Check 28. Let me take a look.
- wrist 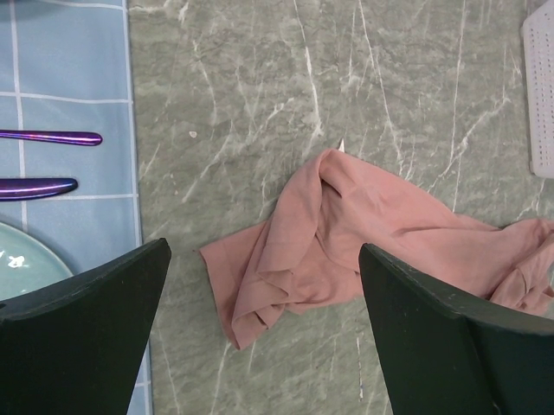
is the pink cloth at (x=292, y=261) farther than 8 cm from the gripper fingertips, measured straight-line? Yes
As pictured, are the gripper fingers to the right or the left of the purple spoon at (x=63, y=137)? Right
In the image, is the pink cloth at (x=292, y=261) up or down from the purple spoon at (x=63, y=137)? Down
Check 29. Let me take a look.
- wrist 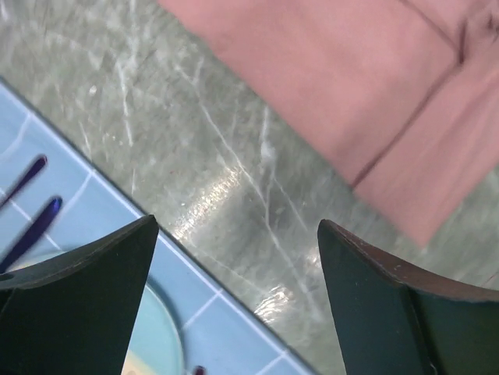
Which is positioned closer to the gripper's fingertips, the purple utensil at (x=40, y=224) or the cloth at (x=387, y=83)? The cloth
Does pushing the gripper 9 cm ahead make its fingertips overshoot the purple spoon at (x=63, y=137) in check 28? No
